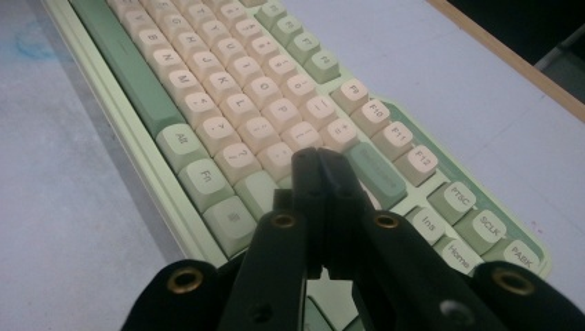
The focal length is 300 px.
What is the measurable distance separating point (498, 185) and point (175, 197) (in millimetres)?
227

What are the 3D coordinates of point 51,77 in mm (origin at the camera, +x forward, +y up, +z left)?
(177, 52, 143)

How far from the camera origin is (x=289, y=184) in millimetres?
145

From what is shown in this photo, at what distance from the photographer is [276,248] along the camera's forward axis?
0.065 m

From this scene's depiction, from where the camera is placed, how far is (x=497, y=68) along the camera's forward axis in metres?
0.328

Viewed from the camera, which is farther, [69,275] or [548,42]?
[548,42]

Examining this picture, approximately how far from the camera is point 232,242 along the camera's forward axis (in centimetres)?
12.3

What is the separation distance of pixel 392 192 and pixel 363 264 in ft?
0.274

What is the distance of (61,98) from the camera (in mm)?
171

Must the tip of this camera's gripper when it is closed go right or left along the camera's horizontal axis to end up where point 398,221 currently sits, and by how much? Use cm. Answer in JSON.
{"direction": "right", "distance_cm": 1.7}

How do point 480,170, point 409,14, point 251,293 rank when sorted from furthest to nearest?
point 409,14
point 480,170
point 251,293

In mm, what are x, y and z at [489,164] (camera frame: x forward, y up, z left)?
(236, 0, -156)

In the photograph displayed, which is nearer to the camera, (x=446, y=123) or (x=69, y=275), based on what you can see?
(x=69, y=275)

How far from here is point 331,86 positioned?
0.627 feet

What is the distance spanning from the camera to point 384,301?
65 mm

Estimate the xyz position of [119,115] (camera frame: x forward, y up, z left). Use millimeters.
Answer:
(152, 26, 88)

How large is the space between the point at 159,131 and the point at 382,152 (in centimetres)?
11.9

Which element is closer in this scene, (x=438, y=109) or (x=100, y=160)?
(x=100, y=160)

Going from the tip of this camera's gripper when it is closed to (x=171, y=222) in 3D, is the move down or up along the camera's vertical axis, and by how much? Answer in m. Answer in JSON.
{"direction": "down", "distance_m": 0.019}

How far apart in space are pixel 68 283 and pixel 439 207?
175 mm

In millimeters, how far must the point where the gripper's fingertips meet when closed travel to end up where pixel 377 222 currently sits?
42

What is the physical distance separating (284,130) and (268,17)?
9.3 cm

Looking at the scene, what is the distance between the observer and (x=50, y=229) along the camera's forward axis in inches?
5.24

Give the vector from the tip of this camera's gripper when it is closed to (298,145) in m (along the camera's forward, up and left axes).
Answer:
(0.045, 0.017, 0.005)

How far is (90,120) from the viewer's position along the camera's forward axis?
0.167m

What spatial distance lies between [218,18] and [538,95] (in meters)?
0.333

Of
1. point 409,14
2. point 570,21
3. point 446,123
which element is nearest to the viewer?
point 446,123
